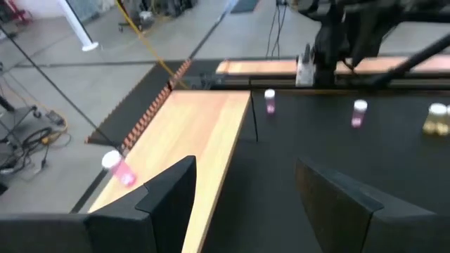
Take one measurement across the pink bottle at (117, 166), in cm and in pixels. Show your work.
Actual size ≈ 6.8 cm
Edges: (105, 154), (134, 183)
Apparent size = √((134 - 105)² + (183 - 154)²) = 41 px
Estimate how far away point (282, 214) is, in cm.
43.9
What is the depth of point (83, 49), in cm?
395.0
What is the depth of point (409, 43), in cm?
210.9
